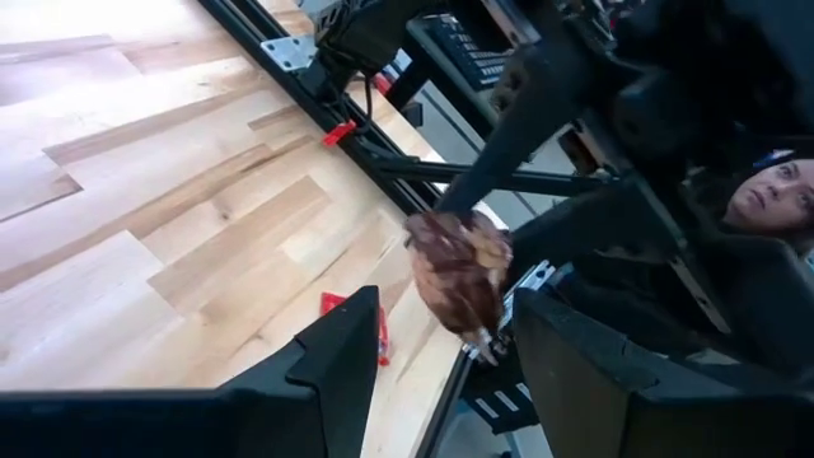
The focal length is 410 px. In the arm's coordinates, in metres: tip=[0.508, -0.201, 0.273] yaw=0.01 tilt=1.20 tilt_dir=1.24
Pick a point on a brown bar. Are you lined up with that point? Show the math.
Brown bar: pixel (458, 270)
Where the gripper would land if lowered vertically: below the picture
Offset right in the picture ≈ 0.002 m
Offset up in the picture ≈ 0.010 m
Picture right, in the arm's axes = (cos(yaw), sin(yaw)) = (cos(0.01), sin(0.01)) = (1.000, 0.010)
Picture up, in the arm's axes = (-sin(yaw), cos(yaw)) = (-0.010, 1.000)
Move = offset right · picture right + offset up · picture up = 0.002 · (1.000, 0.010) + 0.010 · (-0.010, 1.000) = (0.002, 0.010) m
Target = tip + move = (0.508, -0.201) + (0.002, 0.010) = (0.510, -0.191) m
Distance to move = √(0.002² + 0.010²) = 0.010 m
Lined up (within 0.02 m)? 0.010 < 0.02, so yes
